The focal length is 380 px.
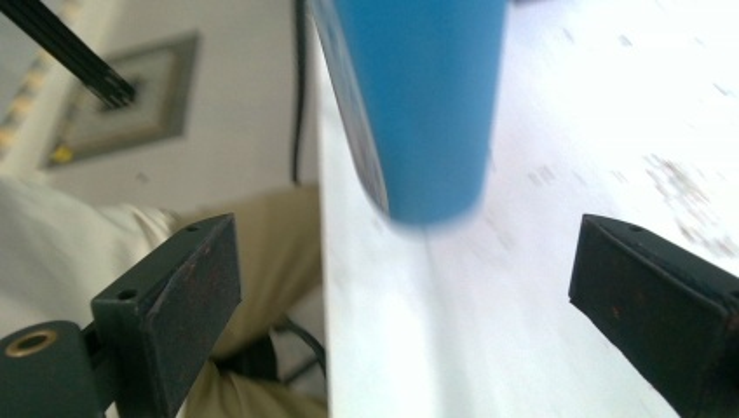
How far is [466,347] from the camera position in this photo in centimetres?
22.0

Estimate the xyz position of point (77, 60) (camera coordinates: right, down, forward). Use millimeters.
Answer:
(-989, -504, 1275)

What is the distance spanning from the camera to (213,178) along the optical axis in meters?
1.187

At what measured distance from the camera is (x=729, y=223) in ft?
0.724

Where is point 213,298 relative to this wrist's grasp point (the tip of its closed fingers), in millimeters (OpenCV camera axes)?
(-42, 13, -32)

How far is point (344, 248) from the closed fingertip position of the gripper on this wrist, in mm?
159

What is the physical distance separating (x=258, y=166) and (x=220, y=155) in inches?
6.30

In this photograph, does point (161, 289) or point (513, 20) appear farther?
point (513, 20)

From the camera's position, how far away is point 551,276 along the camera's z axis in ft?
0.749

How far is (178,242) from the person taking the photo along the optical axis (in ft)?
0.255

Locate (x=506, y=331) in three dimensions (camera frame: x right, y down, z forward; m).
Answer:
(0.080, 0.072, 0.219)

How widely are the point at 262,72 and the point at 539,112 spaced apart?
128.6 cm

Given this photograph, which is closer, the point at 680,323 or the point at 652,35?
the point at 680,323

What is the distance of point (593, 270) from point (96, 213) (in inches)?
18.23

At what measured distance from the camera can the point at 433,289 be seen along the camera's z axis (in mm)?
240

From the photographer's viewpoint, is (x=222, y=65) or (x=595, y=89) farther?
(x=222, y=65)

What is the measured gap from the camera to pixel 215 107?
4.425ft

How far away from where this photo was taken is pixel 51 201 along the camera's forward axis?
378 millimetres

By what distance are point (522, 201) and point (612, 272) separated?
0.603 ft

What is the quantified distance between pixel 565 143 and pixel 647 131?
0.054 m

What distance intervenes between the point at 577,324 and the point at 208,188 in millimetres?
1145

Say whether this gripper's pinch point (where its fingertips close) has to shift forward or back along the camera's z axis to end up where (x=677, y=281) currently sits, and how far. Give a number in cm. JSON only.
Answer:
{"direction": "back", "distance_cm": 4.8}

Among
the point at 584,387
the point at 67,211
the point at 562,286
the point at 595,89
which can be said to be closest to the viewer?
the point at 584,387

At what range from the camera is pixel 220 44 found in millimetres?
1523

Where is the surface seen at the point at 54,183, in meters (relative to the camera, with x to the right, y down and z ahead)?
(-1.120, -0.088, 1.340)

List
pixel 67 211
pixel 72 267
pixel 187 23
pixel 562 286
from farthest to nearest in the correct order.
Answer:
pixel 187 23
pixel 67 211
pixel 72 267
pixel 562 286

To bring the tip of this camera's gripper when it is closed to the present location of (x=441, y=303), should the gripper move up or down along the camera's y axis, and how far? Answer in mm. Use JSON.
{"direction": "down", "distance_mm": 53}
